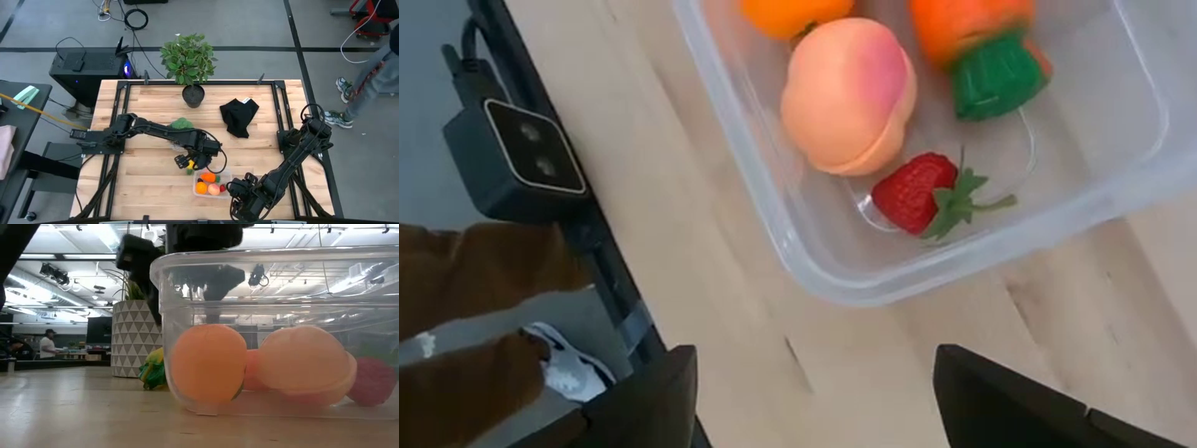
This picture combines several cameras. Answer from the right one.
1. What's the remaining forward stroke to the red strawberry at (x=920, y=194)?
9.1 cm
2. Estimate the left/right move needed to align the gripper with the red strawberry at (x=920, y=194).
4.3 cm to the right
